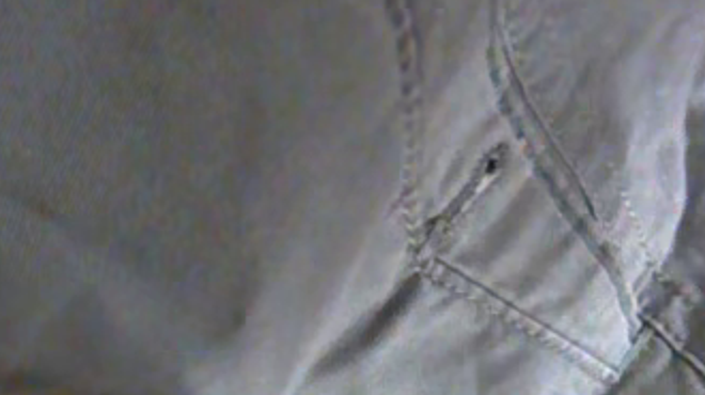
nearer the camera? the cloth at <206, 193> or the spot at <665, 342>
cloth at <206, 193>

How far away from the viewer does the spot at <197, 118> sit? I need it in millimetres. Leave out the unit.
110

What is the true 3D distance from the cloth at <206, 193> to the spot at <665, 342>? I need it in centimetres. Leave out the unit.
12.7

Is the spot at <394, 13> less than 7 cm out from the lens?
No

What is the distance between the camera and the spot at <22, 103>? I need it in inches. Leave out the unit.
3.8

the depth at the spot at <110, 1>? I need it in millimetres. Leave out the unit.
104

